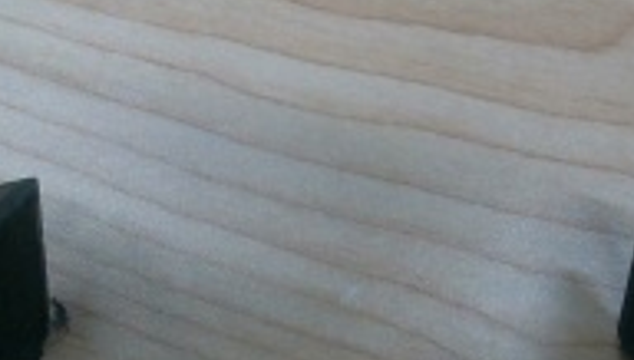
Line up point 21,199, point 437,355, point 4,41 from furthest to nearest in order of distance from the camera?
point 4,41
point 437,355
point 21,199

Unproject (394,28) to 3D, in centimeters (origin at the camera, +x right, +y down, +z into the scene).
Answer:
(1.3, -2.7, 12.9)

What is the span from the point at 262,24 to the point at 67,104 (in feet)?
0.120

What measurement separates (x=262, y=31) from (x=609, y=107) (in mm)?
60

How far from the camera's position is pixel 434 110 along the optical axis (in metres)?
0.121

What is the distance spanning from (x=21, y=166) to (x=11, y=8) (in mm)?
33

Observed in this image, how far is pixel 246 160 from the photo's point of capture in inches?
4.51

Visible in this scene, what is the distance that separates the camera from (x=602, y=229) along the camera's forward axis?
0.370 ft

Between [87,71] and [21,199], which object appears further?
[87,71]

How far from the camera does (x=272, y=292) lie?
10.5 cm

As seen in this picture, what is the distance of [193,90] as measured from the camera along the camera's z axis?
4.73 inches

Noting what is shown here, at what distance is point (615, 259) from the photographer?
11.1 cm

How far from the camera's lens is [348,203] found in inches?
4.42

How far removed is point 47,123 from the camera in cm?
11.6

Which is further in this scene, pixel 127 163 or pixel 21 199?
pixel 127 163

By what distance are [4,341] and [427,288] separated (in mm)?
59

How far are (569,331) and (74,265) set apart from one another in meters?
0.073

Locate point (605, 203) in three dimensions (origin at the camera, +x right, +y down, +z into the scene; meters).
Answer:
(0.045, 0.004, 0.115)

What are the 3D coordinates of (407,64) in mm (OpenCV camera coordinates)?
(15, -20, 125)

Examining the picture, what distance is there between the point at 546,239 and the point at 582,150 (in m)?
0.018

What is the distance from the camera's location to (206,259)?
0.106m

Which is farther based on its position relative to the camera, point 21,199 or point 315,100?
point 315,100

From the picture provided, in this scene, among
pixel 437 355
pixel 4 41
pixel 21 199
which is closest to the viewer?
pixel 21 199
